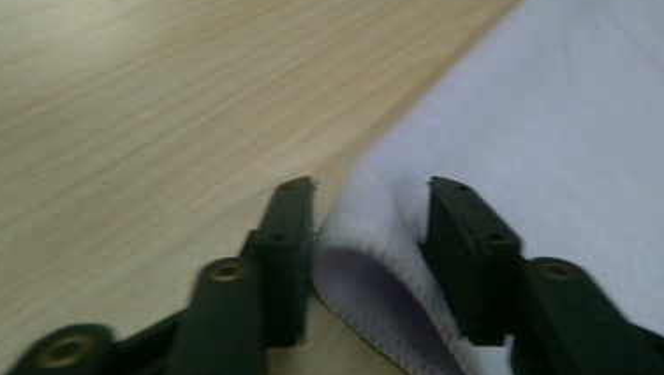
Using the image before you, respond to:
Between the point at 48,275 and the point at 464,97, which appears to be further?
the point at 464,97

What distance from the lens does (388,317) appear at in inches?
3.63

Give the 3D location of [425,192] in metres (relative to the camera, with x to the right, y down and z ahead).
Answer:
(0.029, 0.002, 0.117)

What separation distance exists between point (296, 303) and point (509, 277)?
0.040 m

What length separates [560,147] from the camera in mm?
160

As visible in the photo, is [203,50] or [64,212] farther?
[203,50]

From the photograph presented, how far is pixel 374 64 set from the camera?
0.154 meters

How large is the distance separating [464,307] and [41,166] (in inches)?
4.44

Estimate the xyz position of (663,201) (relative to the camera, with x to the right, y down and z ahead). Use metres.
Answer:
(0.138, 0.006, 0.158)

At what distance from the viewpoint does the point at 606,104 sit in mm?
180

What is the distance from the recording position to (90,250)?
3.78 inches

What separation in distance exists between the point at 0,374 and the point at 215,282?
5.8 centimetres

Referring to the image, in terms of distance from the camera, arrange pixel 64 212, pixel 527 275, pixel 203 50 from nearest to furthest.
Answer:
pixel 527 275 < pixel 64 212 < pixel 203 50

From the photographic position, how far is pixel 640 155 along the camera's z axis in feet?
0.555

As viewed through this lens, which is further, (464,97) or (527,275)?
(464,97)

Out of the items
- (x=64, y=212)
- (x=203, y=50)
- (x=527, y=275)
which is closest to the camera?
(x=527, y=275)

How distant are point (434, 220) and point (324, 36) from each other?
98 millimetres

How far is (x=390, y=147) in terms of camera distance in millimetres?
127

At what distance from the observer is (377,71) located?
153mm

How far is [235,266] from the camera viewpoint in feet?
0.226

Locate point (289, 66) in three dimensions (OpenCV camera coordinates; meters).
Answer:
(-0.016, -0.045, 0.142)

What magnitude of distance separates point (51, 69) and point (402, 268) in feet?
0.396

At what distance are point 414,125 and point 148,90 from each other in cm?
9.0
